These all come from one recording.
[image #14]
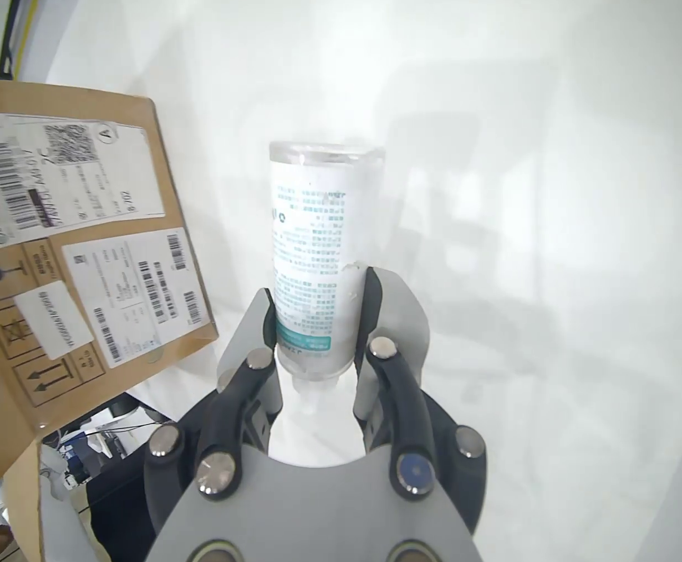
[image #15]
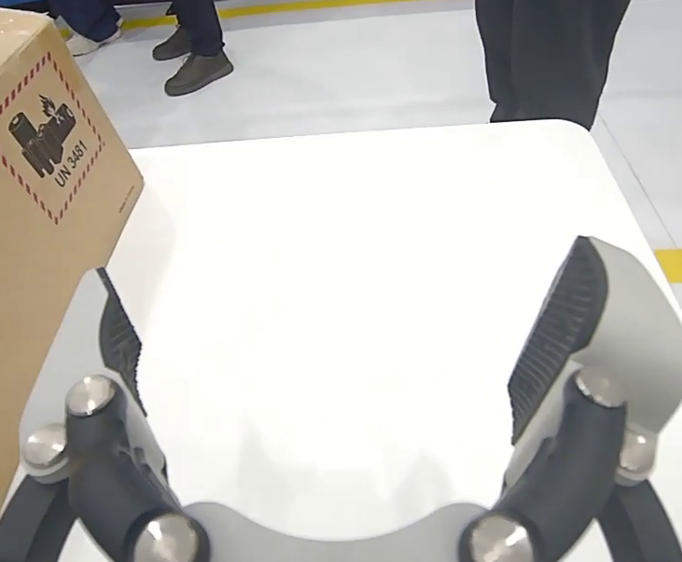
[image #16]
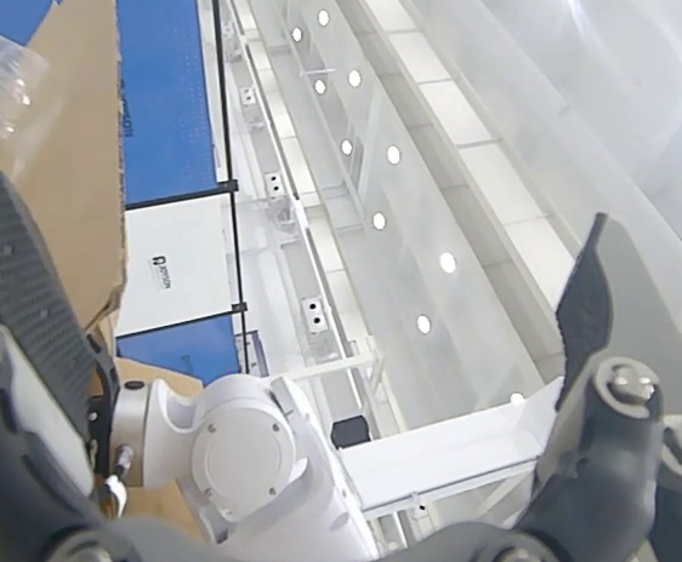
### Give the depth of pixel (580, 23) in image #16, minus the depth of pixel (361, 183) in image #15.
693.2 centimetres

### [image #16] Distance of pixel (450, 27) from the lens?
881.3 centimetres

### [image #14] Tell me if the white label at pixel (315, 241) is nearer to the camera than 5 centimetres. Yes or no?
no

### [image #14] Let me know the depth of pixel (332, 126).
15.4 centimetres

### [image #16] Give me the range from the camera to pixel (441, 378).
902.6 centimetres

